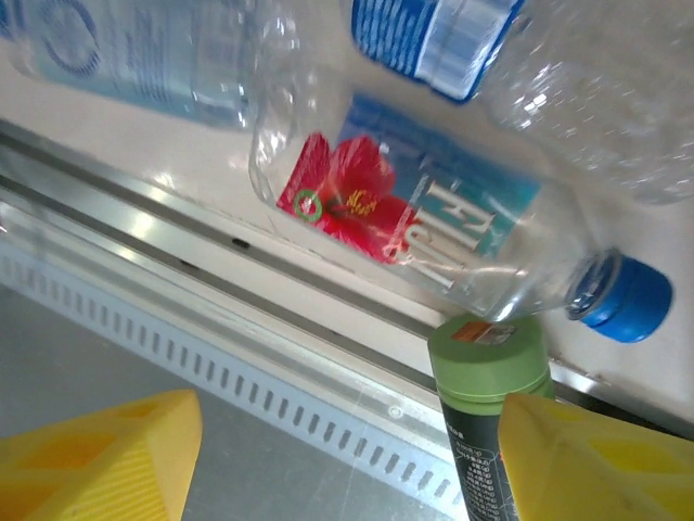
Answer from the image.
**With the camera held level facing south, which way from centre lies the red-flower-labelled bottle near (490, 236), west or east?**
West.

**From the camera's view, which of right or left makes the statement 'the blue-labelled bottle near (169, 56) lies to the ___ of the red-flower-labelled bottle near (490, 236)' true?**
Left.

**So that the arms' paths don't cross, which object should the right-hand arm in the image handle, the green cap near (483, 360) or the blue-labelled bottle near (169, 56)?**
The green cap.

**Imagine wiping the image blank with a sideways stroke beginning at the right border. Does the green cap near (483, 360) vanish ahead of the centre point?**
Yes.

